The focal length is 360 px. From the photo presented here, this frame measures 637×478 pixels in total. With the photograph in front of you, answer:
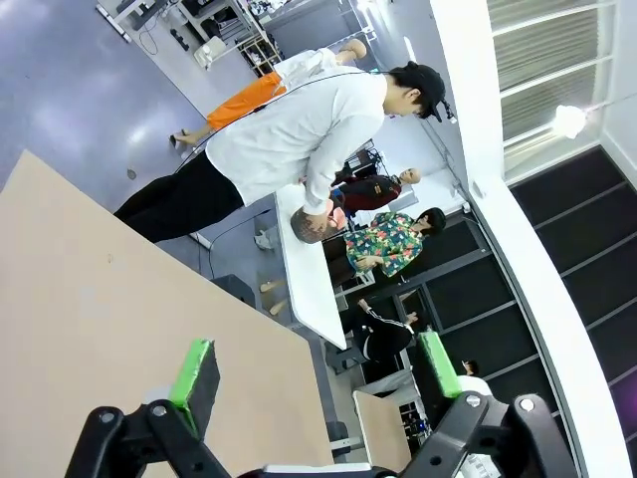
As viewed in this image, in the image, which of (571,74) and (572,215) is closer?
(571,74)

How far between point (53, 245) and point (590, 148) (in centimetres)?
616.2

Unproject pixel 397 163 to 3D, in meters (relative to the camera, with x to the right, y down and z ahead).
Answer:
(1.286, -1.287, 5.552)

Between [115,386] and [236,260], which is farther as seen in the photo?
[236,260]

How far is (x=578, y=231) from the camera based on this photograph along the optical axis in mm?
3920

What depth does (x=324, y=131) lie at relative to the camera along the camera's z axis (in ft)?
4.070

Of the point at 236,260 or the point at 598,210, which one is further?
the point at 598,210

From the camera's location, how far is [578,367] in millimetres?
3267

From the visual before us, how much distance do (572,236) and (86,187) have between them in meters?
5.176

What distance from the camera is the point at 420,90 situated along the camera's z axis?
1.278 metres

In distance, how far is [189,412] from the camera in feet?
0.341

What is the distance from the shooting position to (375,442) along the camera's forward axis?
192.7cm

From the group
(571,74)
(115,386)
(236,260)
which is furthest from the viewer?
(571,74)

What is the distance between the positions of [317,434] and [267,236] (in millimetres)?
2620

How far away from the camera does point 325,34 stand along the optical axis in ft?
19.132

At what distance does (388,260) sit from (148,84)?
8.780 ft

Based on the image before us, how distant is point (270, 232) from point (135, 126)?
173.0 centimetres

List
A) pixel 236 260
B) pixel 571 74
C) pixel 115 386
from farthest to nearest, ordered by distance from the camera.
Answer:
pixel 571 74
pixel 236 260
pixel 115 386

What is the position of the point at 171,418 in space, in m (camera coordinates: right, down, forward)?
(-0.042, 0.051, 0.091)

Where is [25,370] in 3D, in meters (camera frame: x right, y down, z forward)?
(-0.405, 0.175, 0.359)

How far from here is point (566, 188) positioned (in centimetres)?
424.1

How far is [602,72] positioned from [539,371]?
3.962 metres

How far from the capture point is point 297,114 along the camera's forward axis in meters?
1.207
